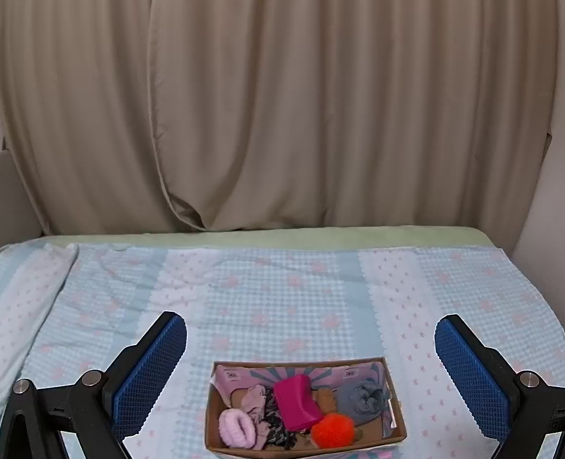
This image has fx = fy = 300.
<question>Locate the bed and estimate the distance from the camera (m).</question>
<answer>(457, 284), 0.72 meters</answer>
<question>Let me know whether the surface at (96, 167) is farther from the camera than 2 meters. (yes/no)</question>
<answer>no</answer>
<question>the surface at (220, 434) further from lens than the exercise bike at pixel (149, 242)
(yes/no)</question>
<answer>not in frame</answer>
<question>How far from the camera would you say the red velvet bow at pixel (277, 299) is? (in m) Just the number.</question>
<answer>not in the image</answer>
